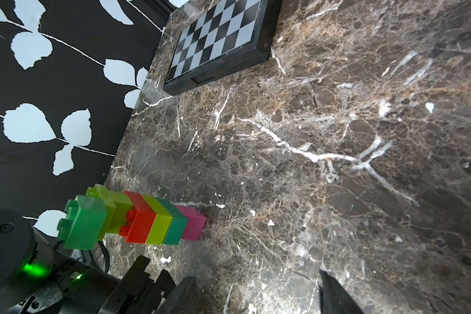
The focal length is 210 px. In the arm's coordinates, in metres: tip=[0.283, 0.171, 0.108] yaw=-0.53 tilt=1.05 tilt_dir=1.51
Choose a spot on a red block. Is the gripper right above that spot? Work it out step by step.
Red block: pixel (141, 217)
Where the gripper would land: (332, 277)
Error right in the image ~ -0.157 m
Error up in the image ~ 0.049 m
Image right, in the arm's axes = (cos(yaw), sin(yaw)) = (cos(-0.53), sin(-0.53)) = (0.863, -0.506)
Image up, in the arm's axes = (-sin(yaw), cos(yaw)) = (0.506, 0.863)
Move = error right * image right + error up * image up = -0.157 * (0.863, -0.506) + 0.049 * (0.506, 0.863) = (-0.111, 0.122) m
Target = tip + move = (0.283, 0.171) + (-0.111, 0.122) = (0.172, 0.293) m
Distance to move = sqrt((-0.111)**2 + 0.122**2) = 0.165 m
Lined up (within 0.02 m)? 0.165 >= 0.02, so no
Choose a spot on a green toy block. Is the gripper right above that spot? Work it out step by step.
Green toy block: pixel (80, 227)
Where the gripper would land: (332, 277)
Error right in the image ~ -0.147 m
Error up in the image ~ 0.032 m
Image right, in the arm's axes = (cos(yaw), sin(yaw)) = (cos(-0.53), sin(-0.53)) = (0.863, -0.506)
Image up, in the arm's axes = (-sin(yaw), cos(yaw)) = (0.506, 0.863)
Move = error right * image right + error up * image up = -0.147 * (0.863, -0.506) + 0.032 * (0.506, 0.863) = (-0.111, 0.102) m
Target = tip + move = (0.283, 0.171) + (-0.111, 0.102) = (0.172, 0.273) m
Distance to move = sqrt((-0.111)**2 + 0.102**2) = 0.151 m
Lined up (within 0.02 m)? 0.151 >= 0.02, so no
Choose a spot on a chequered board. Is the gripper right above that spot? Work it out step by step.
Chequered board: pixel (223, 29)
Where the gripper would land: (332, 277)
Error right in the image ~ -0.122 m
Error up in the image ~ 0.347 m
Image right, in the arm's axes = (cos(yaw), sin(yaw)) = (cos(-0.53), sin(-0.53)) = (0.863, -0.506)
Image up, in the arm's axes = (-sin(yaw), cos(yaw)) = (0.506, 0.863)
Move = error right * image right + error up * image up = -0.122 * (0.863, -0.506) + 0.347 * (0.506, 0.863) = (0.070, 0.361) m
Target = tip + move = (0.283, 0.171) + (0.070, 0.361) = (0.353, 0.532) m
Distance to move = sqrt(0.070**2 + 0.361**2) = 0.368 m
Lined up (within 0.02 m)? 0.368 >= 0.02, so no
